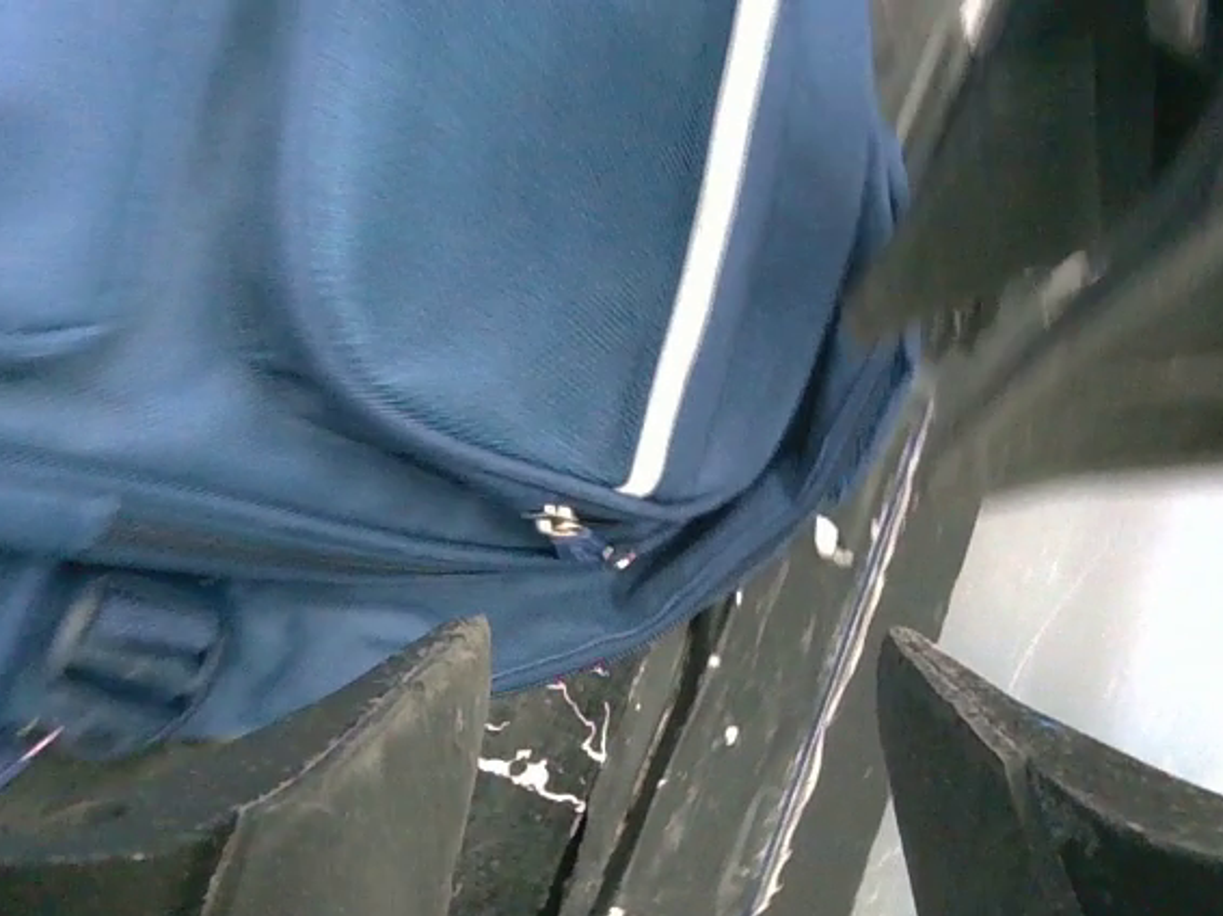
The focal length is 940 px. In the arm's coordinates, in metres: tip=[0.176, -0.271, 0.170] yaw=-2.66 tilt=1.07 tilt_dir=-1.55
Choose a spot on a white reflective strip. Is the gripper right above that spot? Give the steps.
White reflective strip: pixel (737, 96)
Where the gripper would land: (401, 605)
Offset right in the picture: about 0.065 m
Offset up in the picture: about 0.132 m
Picture right, in the arm's axes = (cos(yaw), sin(yaw)) = (cos(-2.66), sin(-2.66)) = (-0.886, -0.463)
Picture up, in the arm's axes = (-sin(yaw), cos(yaw)) = (0.463, -0.886)
Move = offset right * picture right + offset up * picture up = 0.065 * (-0.886, -0.463) + 0.132 * (0.463, -0.886) = (0.004, -0.147) m
Goal = tip + move = (0.176, -0.271) + (0.004, -0.147) = (0.180, -0.418) m
Distance to move = sqrt(0.004^2 + (-0.147)^2) = 0.147 m
Lined up (within 0.02 m)? 0.147 >= 0.02, so no
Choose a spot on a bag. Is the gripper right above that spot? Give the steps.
Bag: pixel (316, 344)
Where the gripper would land: (401, 605)
Offset right in the picture: about -0.038 m
Offset up in the picture: about 0.053 m
Picture right, in the arm's axes = (cos(yaw), sin(yaw)) = (cos(-2.66), sin(-2.66)) = (-0.886, -0.463)
Picture up, in the arm's axes = (-sin(yaw), cos(yaw)) = (0.463, -0.886)
Move = offset right * picture right + offset up * picture up = -0.038 * (-0.886, -0.463) + 0.053 * (0.463, -0.886) = (0.058, -0.029) m
Goal = tip + move = (0.176, -0.271) + (0.058, -0.029) = (0.234, -0.300) m
Distance to move = sqrt(0.058^2 + (-0.029)^2) = 0.065 m
Lined up (within 0.02 m)? 0.065 >= 0.02, so no
